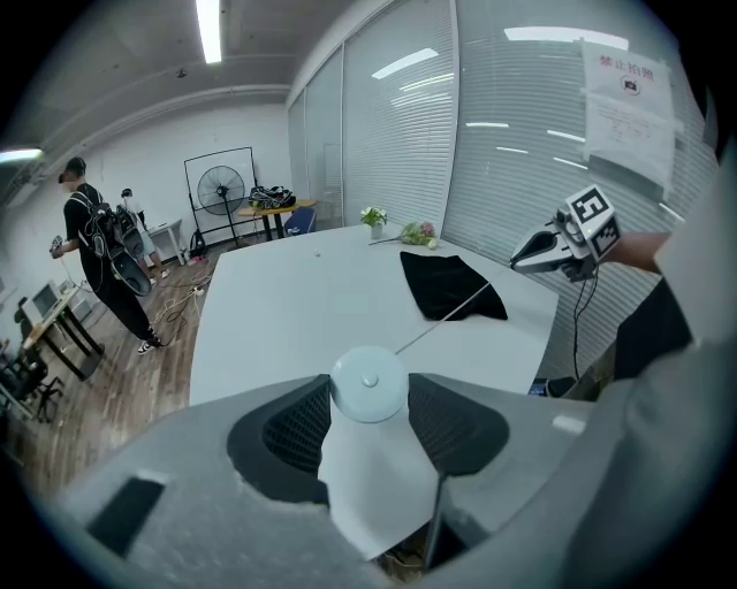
Straight-line distance, the round pale tape measure @ (x=370, y=387) to the surface at (x=485, y=158)? Tell me briefly.
Answer:
Roughly 90.8 centimetres.
Estimate depth: the round pale tape measure @ (x=370, y=387). Tell me briefly.
Answer:
Estimated at 10.9 centimetres.
What's the camera depth reading for the surface at (x=365, y=356)? Tell me briefly.
Answer:
Approximately 12.1 centimetres.
Say which is more distant from the camera: the surface at (x=362, y=324) or the surface at (x=379, y=431). Tell me briefly.
Answer:
The surface at (x=362, y=324) is farther.
Depth check: which is nearer the camera, the surface at (x=526, y=276) or the surface at (x=502, y=357)? Tell me briefly.
Answer:
The surface at (x=502, y=357) is in front.
Let me know the depth of the surface at (x=247, y=259). Tell me briefly.
Answer:
Looks like 61.9 centimetres.
Depth reading at the surface at (x=485, y=158)? Tell me briefly.
Answer:
Around 54.9 centimetres.
